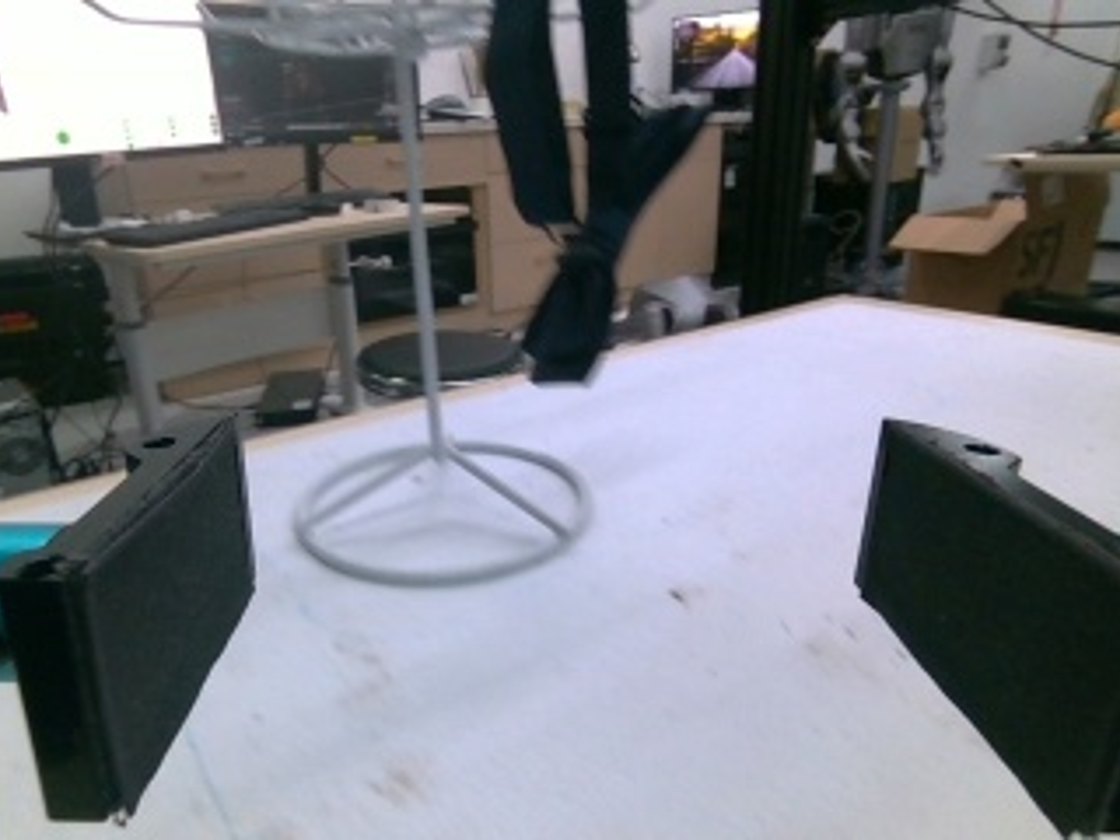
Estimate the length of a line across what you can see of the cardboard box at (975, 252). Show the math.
Real size ≈ 54.3 cm
Endpoints: (909, 266), (1097, 227)
Size in the image = √((1097 − 909)² + (266 − 227)²) = 192 px
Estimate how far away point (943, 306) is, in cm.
214.0
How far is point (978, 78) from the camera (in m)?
3.807
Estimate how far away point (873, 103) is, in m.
3.267
